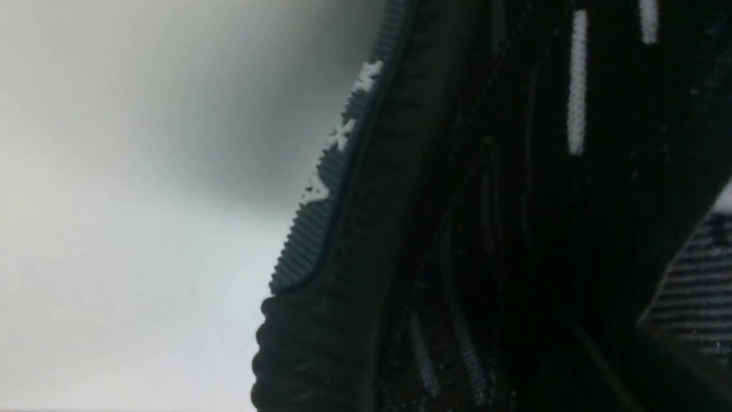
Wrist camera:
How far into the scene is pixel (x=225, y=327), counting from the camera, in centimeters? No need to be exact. 21 cm
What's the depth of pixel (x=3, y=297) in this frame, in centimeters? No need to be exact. 16 cm
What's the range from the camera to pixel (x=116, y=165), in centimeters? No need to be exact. 16 cm
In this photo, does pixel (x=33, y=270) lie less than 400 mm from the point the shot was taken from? yes
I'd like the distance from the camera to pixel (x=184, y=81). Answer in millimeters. 159 mm
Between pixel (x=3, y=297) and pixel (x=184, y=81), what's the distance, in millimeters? 74 mm
